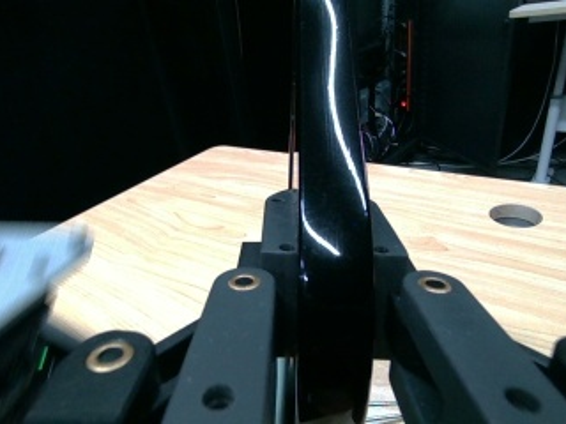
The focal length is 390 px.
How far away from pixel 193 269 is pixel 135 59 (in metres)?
1.05

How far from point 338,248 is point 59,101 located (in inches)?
47.66

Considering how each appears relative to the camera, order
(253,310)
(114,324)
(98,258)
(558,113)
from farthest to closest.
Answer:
(558,113)
(98,258)
(114,324)
(253,310)

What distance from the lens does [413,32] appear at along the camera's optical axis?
5.686 ft

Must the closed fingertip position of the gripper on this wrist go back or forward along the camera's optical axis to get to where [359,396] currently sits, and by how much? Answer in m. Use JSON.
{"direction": "back", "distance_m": 0.035}

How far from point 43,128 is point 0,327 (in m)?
1.12

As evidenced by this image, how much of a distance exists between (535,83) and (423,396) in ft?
6.00

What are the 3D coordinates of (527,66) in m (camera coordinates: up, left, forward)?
(0.562, -0.943, 1.460)

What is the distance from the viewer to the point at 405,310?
7.1 centimetres

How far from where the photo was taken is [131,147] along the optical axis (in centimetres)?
126.6

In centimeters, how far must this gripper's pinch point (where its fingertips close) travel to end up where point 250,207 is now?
41.1

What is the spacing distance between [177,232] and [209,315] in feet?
1.45

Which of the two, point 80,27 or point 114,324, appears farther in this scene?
point 80,27

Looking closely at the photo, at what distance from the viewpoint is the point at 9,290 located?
0.11 metres

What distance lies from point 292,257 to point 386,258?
2.0cm

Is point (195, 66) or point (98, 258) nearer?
point (98, 258)

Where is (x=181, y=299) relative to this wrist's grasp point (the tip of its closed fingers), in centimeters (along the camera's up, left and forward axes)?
(-7.8, 10.8, 26.1)

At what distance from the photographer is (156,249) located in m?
0.46

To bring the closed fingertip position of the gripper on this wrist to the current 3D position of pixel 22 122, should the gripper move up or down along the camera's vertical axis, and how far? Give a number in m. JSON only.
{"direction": "up", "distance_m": 0.238}

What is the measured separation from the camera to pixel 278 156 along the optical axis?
671mm

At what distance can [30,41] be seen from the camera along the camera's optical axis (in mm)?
987

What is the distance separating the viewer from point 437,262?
14.20 inches

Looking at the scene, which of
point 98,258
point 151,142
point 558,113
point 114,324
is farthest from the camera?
point 558,113

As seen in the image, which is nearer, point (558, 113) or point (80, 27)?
point (80, 27)

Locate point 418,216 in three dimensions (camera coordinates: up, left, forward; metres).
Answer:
(-0.005, -0.153, 0.434)

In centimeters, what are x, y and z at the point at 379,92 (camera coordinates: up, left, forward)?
(58.9, -47.5, 188.9)

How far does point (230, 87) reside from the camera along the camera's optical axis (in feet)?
4.47
